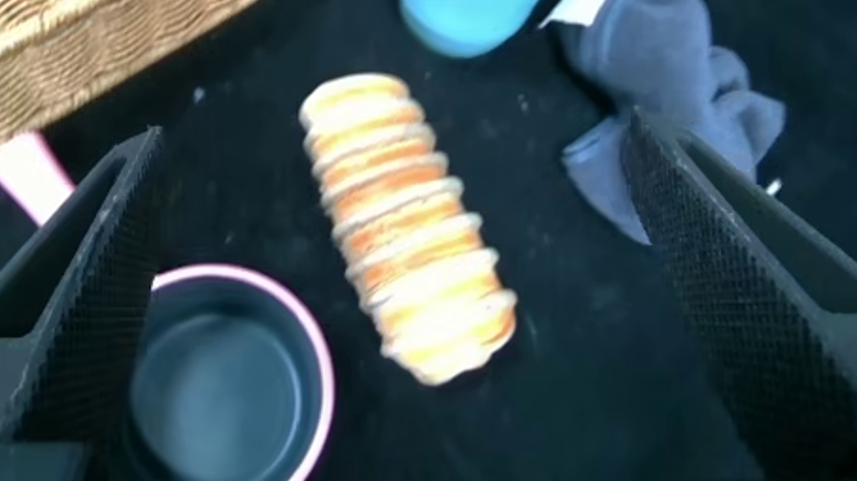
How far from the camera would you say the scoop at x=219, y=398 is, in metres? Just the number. 0.252
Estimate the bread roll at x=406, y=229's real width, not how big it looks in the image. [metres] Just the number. 0.059
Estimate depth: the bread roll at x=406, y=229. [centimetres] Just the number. 26.2
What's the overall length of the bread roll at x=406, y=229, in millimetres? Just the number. 142
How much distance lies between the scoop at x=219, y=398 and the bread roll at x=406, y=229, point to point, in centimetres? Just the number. 10.5
